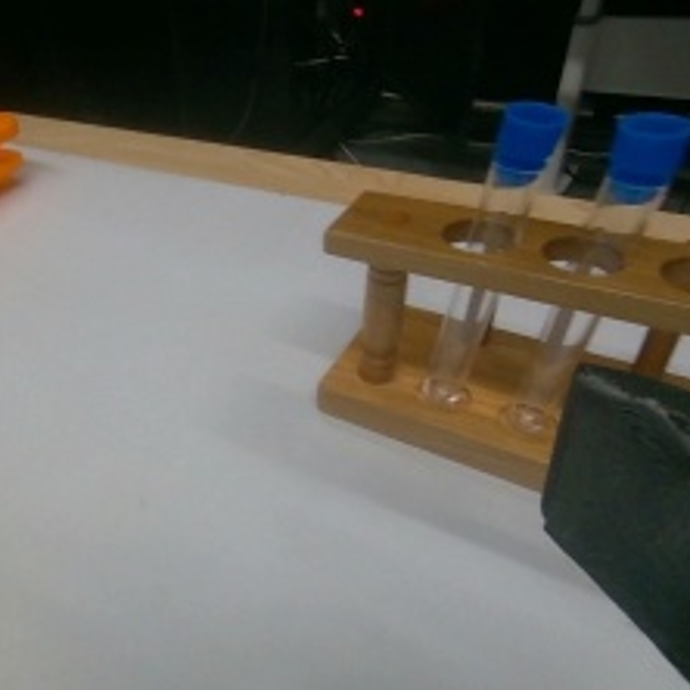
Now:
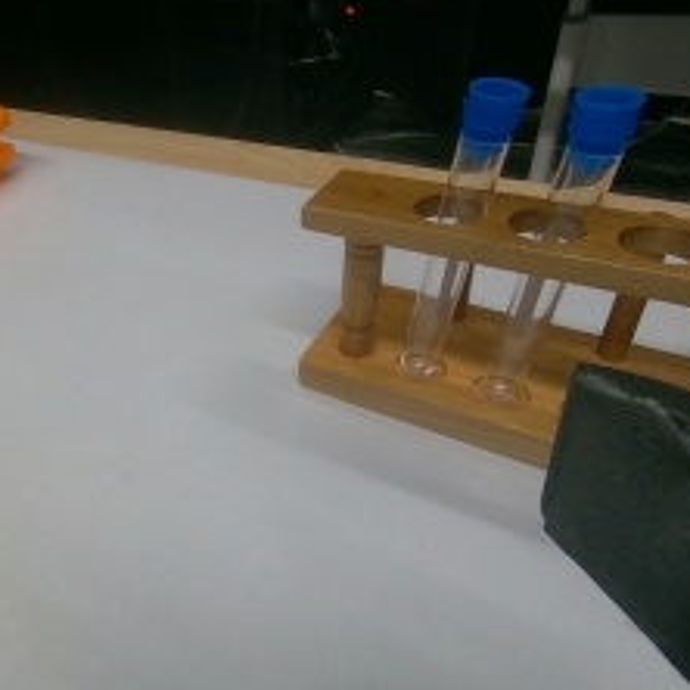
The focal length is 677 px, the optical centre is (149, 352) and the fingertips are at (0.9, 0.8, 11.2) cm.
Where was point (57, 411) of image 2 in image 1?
[64, 432]
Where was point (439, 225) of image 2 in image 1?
[468, 253]
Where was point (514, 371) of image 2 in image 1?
[543, 401]
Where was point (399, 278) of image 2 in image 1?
[424, 301]
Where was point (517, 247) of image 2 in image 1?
[551, 278]
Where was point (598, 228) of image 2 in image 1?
[639, 260]
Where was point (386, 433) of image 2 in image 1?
[409, 463]
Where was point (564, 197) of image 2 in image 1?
[602, 225]
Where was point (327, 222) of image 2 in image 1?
[350, 247]
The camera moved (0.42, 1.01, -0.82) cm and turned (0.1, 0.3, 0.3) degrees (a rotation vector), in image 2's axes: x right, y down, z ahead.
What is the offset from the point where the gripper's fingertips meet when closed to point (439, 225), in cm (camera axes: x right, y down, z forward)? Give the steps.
In image 1: (468, 253)
Lens distortion: small
With the camera's turn undone = (468, 253) rotated by (-0.1, -0.3, -0.3) degrees = (463, 253)
Disparity in y = 253 − 225 = 28 px
Pixels from centre = 253 − 352 = -99 px
Depth = (focal length × move down − pixels from centre × move ahead) / disparity = (677 × 1.01 − (-99) × (-0.82)) / 28 = (683.77 − 81.18) / 28 = 602.59 / 28 = 21.5 cm
Right of the camera = (x − centre x) × depth / focal length = (439 − 149) × 21.5 / 677 = 9.2 cm
Down from the camera = (y − centre y) × depth / focal length = (225 − 352) × 21.5 / 677 = -4.0 cm
From the fingertips = (right, down, depth) − fingertips = (9.2, -4.0, 21.5) − (0.9, 0.8, 11.2) = (8.3, -4.8, 10.3) cm
Between the fingers? no
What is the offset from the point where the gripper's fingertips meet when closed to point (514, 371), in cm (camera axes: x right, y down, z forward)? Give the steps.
In image 1: (543, 401)
Lens distortion: small
With the camera's turn undone = (543, 401) rotated by (-0.1, -0.3, -0.3) degrees = (539, 400)
Disparity in y = 400 − 371 = 29 px
Pixels from centre = 400 − 352 = 48 px
Depth = (focal length × move down − pixels from centre × move ahead) / disparity = (677 × 1.01 − 48 × (-0.82)) / 29 = (683.77 − (-39.36)) / 29 = 723.13 / 29 = 24.9 cm
Right of the camera = (x − centre x) × depth / focal length = (514 − 149) × 24.9 / 677 = 13.4 cm
Down from the camera = (y − centre y) × depth / focal length = (371 − 352) × 24.9 / 677 = 0.7 cm
From the fingertips = (right, down, depth) − fingertips = (13.4, 0.7, 24.9) − (0.9, 0.8, 11.2) = (12.5, -0.1, 13.7) cm
Between the fingers? no
